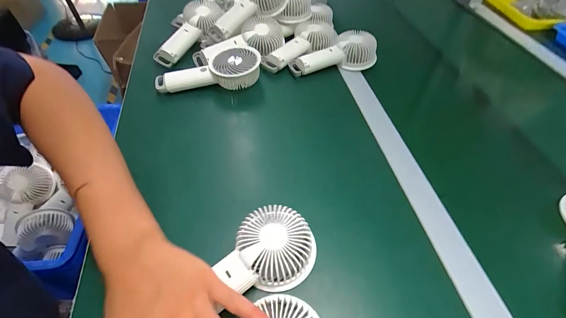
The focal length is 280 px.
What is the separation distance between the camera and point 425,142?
119.2cm

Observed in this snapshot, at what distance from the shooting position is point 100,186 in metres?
0.27

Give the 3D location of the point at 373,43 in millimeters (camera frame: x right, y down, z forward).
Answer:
(178, -226, 551)

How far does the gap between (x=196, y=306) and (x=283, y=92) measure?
387 millimetres

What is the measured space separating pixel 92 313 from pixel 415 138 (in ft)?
3.95

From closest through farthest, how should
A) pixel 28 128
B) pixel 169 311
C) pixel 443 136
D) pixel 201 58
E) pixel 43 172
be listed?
pixel 169 311, pixel 28 128, pixel 201 58, pixel 43 172, pixel 443 136

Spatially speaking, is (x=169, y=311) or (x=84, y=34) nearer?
(x=169, y=311)

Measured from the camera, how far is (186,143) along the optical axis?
568 millimetres

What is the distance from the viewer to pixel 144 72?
0.48 meters

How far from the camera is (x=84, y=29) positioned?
1581 millimetres

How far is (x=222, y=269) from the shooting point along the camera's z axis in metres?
0.28

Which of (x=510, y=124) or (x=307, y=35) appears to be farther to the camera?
(x=510, y=124)

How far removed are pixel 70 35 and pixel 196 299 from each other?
6.566 ft

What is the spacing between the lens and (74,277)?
497mm

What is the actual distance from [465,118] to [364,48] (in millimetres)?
787

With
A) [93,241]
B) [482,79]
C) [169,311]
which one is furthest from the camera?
[482,79]

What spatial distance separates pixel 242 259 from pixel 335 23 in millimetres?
1040

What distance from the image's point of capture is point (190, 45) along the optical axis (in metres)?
0.58

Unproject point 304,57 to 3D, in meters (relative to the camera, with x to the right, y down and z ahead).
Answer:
(0.042, -0.195, 0.541)

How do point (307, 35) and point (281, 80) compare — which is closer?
point (281, 80)

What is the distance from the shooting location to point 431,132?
1.15m

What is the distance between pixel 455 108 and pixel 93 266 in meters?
1.21

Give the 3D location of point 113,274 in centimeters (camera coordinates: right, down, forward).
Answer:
(-15.1, 10.3, 25.1)
